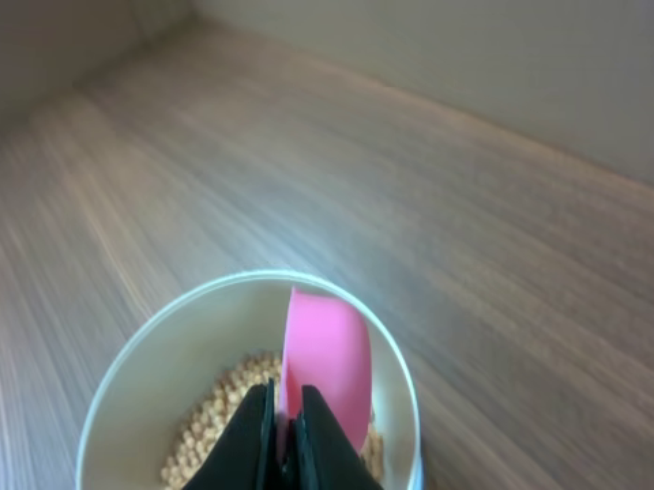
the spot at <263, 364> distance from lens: 279 millimetres
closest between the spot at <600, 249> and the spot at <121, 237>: The spot at <600, 249>
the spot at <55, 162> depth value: 599 millimetres
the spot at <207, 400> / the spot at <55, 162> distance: 506 millimetres
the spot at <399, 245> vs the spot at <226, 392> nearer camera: The spot at <226, 392>
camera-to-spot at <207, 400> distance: 270 millimetres
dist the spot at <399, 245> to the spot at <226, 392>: 187 millimetres
